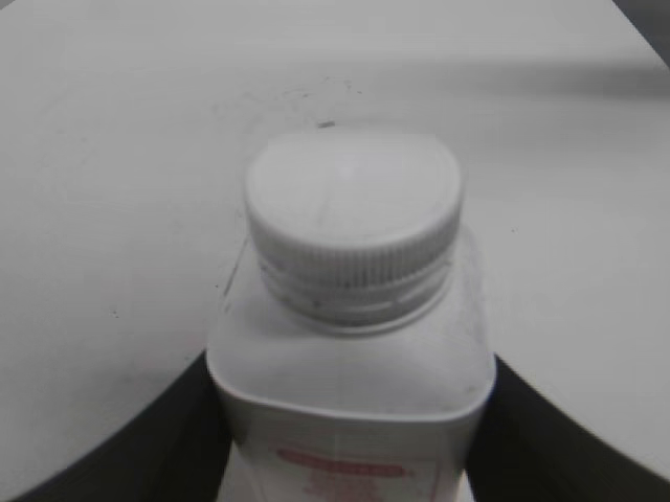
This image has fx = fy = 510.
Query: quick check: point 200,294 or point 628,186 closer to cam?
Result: point 200,294
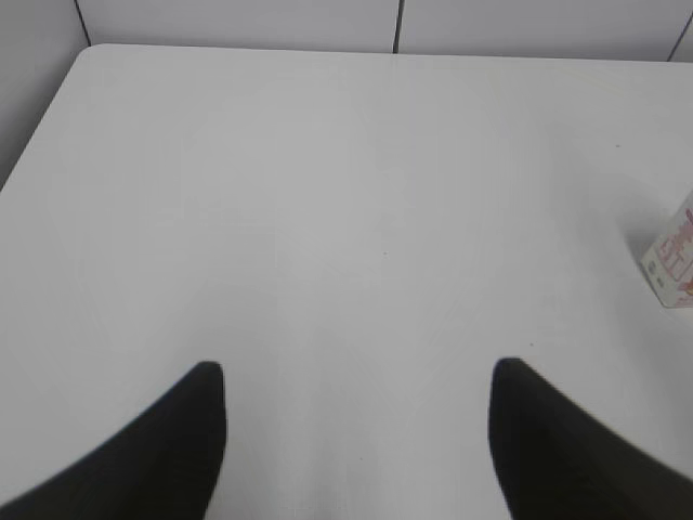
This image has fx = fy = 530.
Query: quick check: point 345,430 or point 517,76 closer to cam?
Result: point 345,430
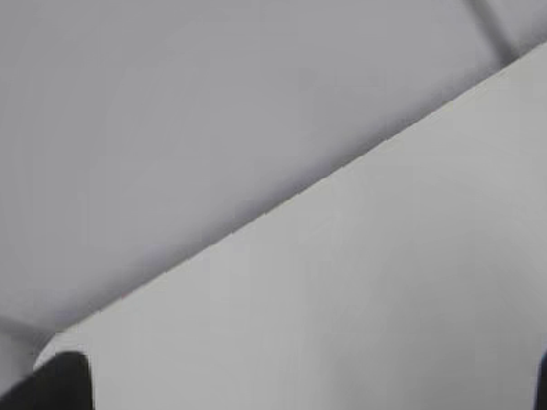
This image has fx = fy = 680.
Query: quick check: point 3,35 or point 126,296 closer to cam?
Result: point 3,35
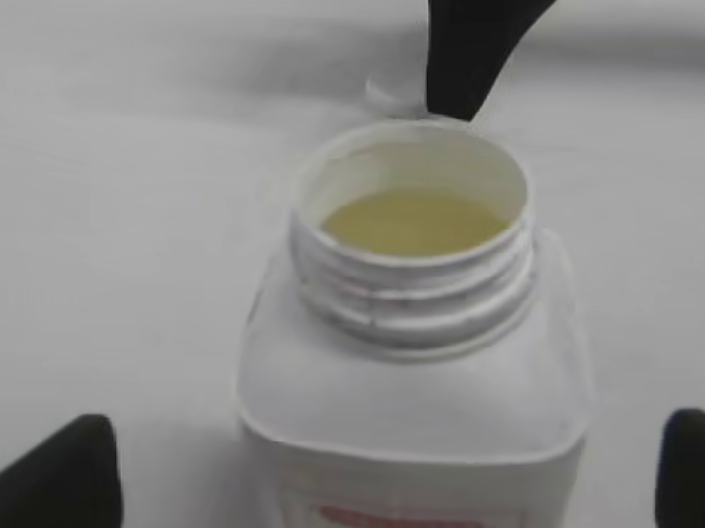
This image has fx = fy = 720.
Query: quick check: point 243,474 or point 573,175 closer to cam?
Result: point 243,474
